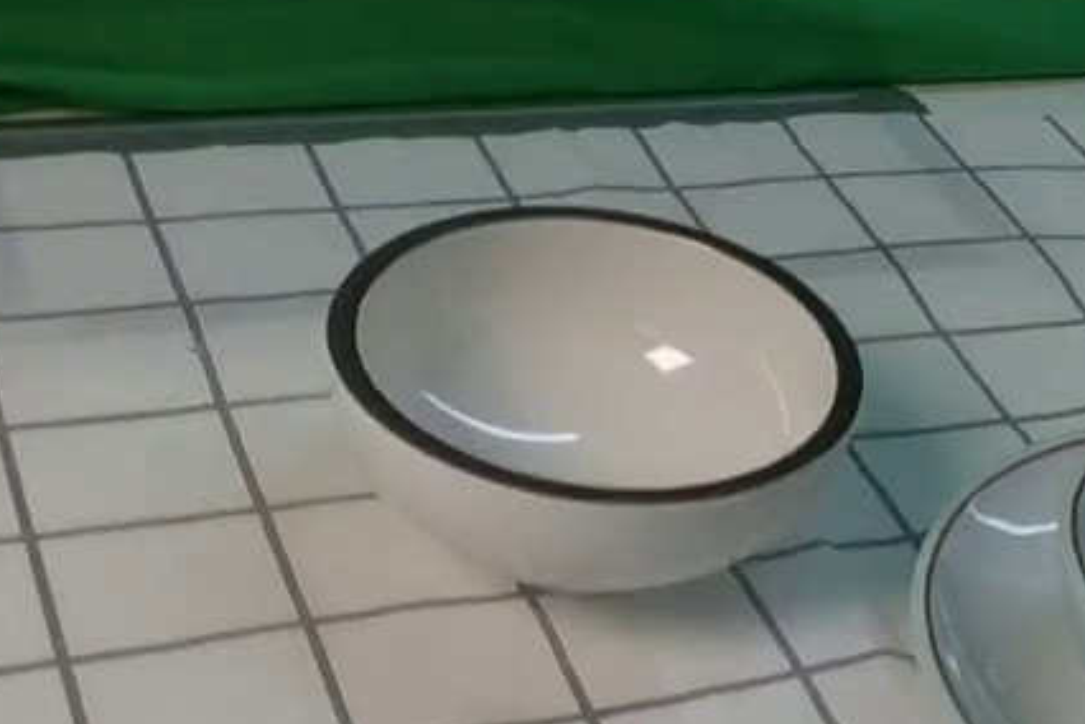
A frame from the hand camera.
Quick one: is the bowl at (602, 378) under 1.8 inches wide? no
How far is the bowl at (602, 378) from where the picture was taken? (in inches) 20.7
